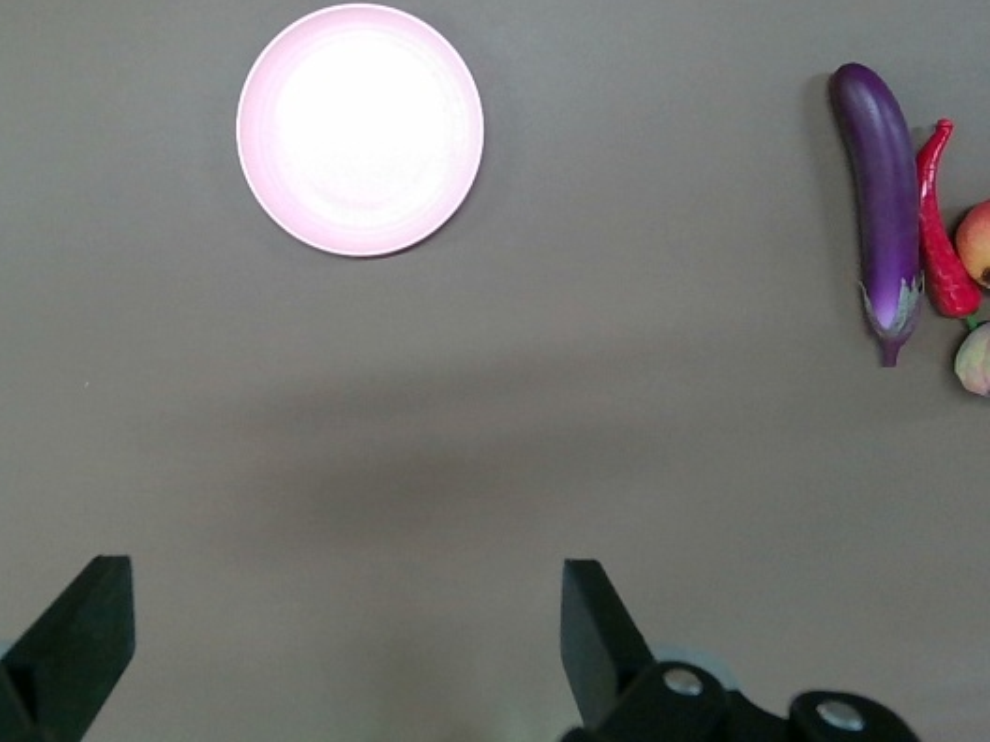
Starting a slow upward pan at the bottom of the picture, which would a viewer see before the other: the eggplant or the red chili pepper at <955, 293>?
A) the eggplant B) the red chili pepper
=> B
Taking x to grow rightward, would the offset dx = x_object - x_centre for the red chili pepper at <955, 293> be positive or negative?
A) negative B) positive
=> B
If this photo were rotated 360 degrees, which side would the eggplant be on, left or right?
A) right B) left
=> A
